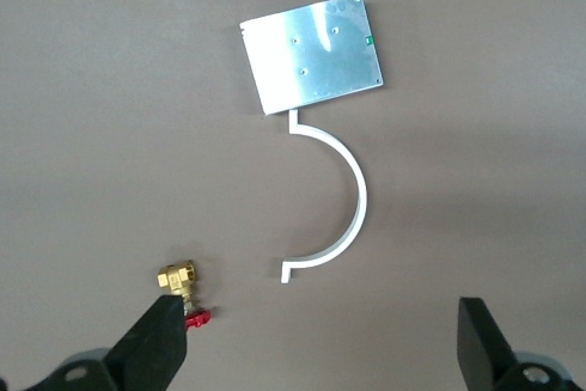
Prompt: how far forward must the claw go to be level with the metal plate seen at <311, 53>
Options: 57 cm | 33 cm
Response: 33 cm

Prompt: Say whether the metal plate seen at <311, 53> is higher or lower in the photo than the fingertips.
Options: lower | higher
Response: higher

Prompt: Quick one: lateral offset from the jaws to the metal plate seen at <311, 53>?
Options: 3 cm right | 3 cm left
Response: 3 cm left

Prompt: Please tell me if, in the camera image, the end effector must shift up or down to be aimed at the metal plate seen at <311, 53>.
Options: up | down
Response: up

